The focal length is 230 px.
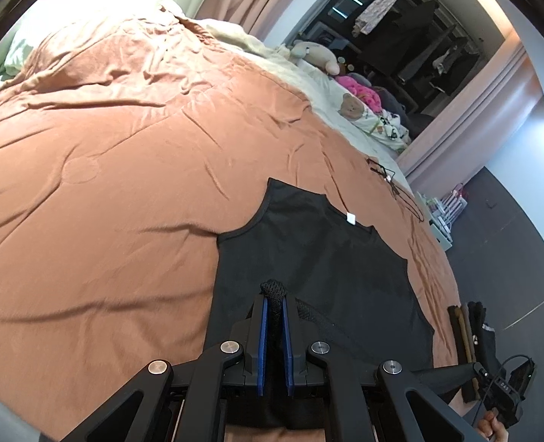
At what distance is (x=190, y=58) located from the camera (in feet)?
1.867

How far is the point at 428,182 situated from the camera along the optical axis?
5.155 ft

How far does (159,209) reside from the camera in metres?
0.249

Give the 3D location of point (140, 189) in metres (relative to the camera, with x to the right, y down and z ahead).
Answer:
(-0.159, -0.041, 0.251)

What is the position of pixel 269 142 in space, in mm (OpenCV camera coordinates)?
(-6, -186, 536)

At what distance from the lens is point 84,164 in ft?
0.724

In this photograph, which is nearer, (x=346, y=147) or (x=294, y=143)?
(x=294, y=143)

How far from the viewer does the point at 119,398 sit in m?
0.043

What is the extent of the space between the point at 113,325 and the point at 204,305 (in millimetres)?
90

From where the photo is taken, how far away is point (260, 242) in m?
0.300

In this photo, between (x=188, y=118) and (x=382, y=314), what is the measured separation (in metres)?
0.521

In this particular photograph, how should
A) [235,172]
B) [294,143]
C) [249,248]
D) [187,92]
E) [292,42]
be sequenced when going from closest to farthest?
1. [249,248]
2. [235,172]
3. [187,92]
4. [294,143]
5. [292,42]

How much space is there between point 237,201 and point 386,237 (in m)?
0.438

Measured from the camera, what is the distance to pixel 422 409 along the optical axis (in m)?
0.041

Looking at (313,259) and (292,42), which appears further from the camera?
(292,42)

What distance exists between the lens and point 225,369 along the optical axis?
0.066 meters

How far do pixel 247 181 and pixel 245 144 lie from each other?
12.6 centimetres

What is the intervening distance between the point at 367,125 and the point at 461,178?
0.956 metres

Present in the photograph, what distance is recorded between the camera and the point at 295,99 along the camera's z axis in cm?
81.4

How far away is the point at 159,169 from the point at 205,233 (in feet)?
0.391

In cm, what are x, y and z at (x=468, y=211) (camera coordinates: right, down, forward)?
(165.7, -11.9, 146.9)

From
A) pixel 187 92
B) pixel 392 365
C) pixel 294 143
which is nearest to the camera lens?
pixel 392 365

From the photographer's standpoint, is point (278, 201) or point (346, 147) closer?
point (278, 201)
